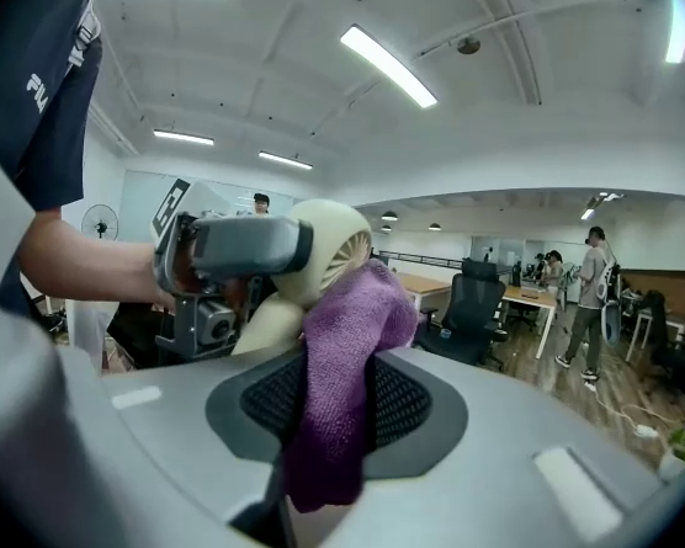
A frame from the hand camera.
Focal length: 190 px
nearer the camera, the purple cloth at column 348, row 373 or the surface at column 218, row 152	purple cloth at column 348, row 373
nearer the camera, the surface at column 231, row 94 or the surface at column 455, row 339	surface at column 455, row 339
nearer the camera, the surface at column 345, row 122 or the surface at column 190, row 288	surface at column 190, row 288
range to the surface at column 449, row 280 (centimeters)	251
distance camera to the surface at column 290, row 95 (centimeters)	240
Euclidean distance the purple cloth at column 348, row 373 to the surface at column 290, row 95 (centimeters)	410
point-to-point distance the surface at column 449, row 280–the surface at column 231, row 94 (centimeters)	498
